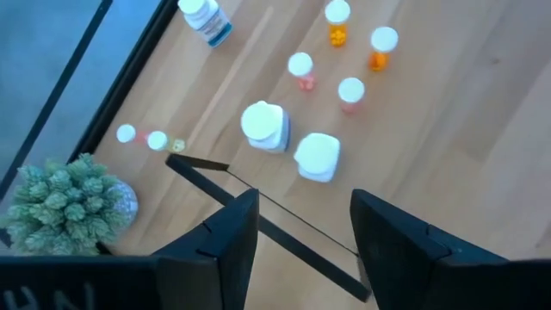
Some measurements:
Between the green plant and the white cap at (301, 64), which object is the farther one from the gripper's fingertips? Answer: The green plant
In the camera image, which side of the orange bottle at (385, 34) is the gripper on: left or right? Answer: Left
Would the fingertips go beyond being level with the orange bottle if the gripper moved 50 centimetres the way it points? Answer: Yep
